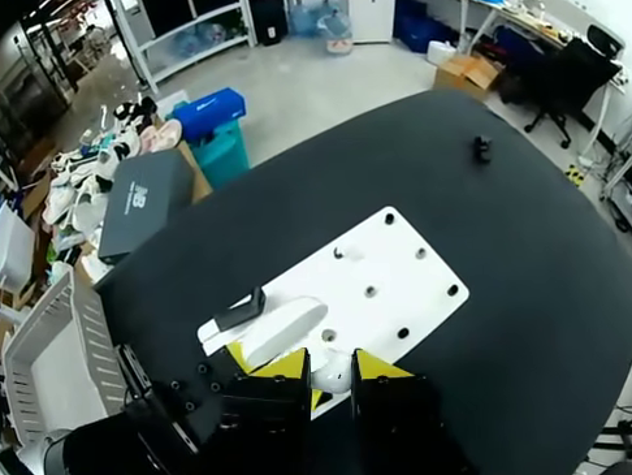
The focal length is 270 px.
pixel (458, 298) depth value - 28.9 cm
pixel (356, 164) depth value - 40.9 cm
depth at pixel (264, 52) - 232.0 cm
